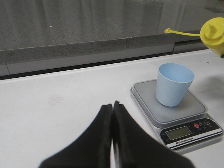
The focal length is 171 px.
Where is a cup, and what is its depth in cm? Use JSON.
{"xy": [174, 84], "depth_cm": 35.4}
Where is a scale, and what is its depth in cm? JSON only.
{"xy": [190, 108], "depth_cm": 40.7}
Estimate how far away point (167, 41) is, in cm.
64.3
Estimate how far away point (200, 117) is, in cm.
40.4
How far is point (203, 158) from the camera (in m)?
0.34
